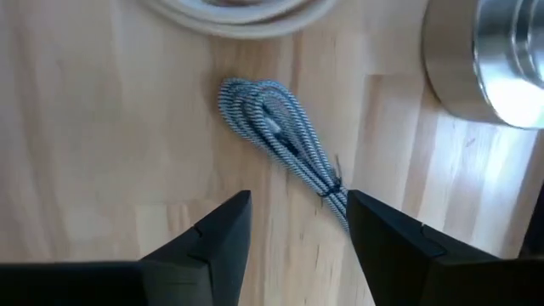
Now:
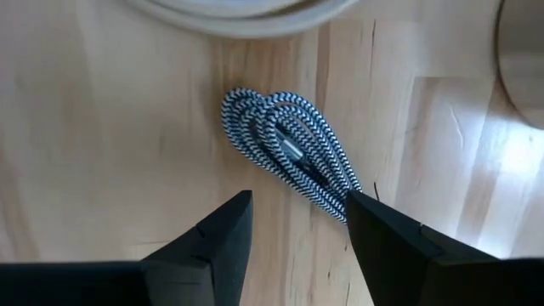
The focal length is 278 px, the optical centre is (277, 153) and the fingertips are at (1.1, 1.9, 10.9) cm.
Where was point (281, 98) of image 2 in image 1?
[265, 83]
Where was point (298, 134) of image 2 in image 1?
[276, 112]
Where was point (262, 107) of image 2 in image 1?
[250, 90]
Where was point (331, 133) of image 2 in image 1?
[302, 113]
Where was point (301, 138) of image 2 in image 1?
[278, 115]
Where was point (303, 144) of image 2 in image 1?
[280, 120]
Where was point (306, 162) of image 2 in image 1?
[282, 135]
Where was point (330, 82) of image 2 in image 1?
[302, 75]
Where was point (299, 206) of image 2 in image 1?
[277, 174]
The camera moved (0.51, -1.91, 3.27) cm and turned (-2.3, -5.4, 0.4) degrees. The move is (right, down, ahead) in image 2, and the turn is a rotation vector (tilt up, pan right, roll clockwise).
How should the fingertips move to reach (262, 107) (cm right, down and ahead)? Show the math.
Same point in image 1: (250, 90)
Lens distortion: small
Corrected for the turn = (250, 90) rotated by (2.3, 5.4, -0.4) degrees = (276, 79)
Shift in y = 79 − 107 = -28 px
Pixels from centre = 79 − 153 = -74 px
Depth = (focal length × move down − pixels from centre × move ahead) / shift = (278 × (-1.91) − (-74) × 3.27) / (-28) = (-530.98 − (-241.98)) / (-28) = -289 / (-28) = 10.3 cm
Right of the camera = (x − centre x) × depth / focal length = (262 − 277) × 10.3 / 278 = -0.6 cm
Down from the camera = (y − centre y) × depth / focal length = (107 − 153) × 10.3 / 278 = -1.7 cm
Offset = (right, down, depth) − fingertips = (-0.6, -1.7, 10.3) − (1.1, 1.9, 10.9) = (-1.7, -3.6, -0.6) cm
Between the fingers? no
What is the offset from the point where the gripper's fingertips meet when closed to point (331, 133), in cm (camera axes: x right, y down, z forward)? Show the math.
Same point in image 1: (302, 113)
Lens distortion: small
Corrected for the turn = (302, 113) rotated by (2.3, 5.4, -0.4) degrees = (329, 101)
Shift in y = 101 − 133 = -32 px
Pixels from centre = 101 − 153 = -52 px
Depth = (focal length × move down − pixels from centre × move ahead) / shift = (278 × (-1.91) − (-52) × 3.27) / (-32) = (-530.98 − (-170.04)) / (-32) = -360.94 / (-32) = 11.3 cm
Right of the camera = (x − centre x) × depth / focal length = (331 − 277) × 11.3 / 278 = 2.2 cm
Down from the camera = (y − centre y) × depth / focal length = (133 − 153) × 11.3 / 278 = -0.8 cm
Offset = (right, down, depth) − fingertips = (2.2, -0.8, 11.3) − (1.1, 1.9, 10.9) = (1.1, -2.7, 0.4) cm
Between the fingers? no
